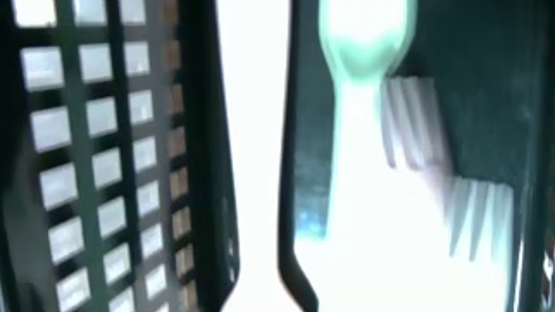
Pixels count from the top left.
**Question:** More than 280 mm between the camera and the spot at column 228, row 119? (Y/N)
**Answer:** N.

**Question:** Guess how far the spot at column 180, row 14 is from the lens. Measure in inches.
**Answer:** 6.6 in.

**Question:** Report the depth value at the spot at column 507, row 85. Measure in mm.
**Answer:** 148 mm.

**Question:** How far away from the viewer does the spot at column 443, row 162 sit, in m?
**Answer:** 0.155 m.

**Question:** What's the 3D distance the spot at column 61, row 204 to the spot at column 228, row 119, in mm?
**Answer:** 61 mm.

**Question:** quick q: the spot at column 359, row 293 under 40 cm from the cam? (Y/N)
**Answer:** Y.

